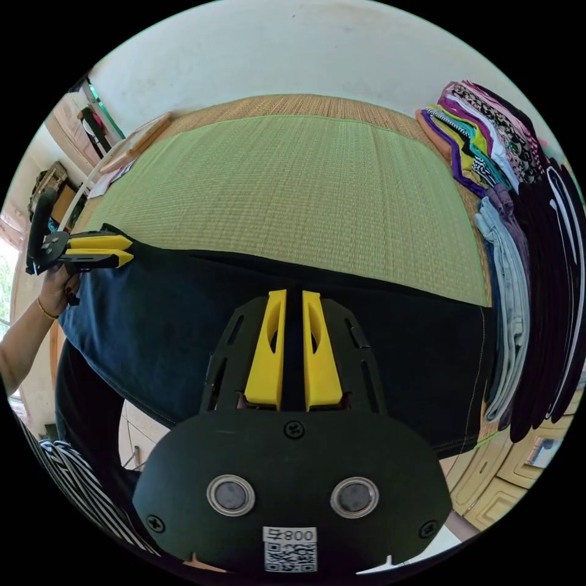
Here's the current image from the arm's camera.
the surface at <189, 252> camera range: 6.5 inches
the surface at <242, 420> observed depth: 1.8 inches
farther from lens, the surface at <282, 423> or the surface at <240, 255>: the surface at <240, 255>
